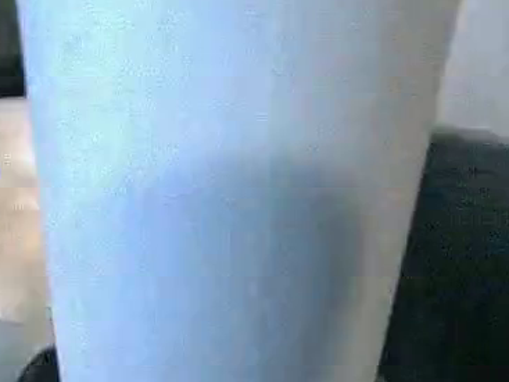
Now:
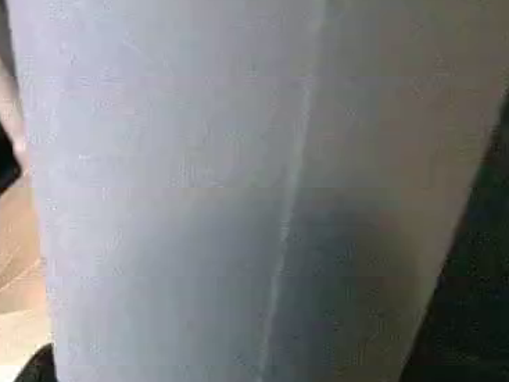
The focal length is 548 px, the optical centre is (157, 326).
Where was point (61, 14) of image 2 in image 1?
out of view
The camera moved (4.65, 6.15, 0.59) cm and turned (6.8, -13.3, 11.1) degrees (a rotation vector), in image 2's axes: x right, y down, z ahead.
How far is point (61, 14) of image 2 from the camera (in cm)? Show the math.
Same point in image 1: out of view, so can't triangulate
Estimated depth ≈ 4.0 cm
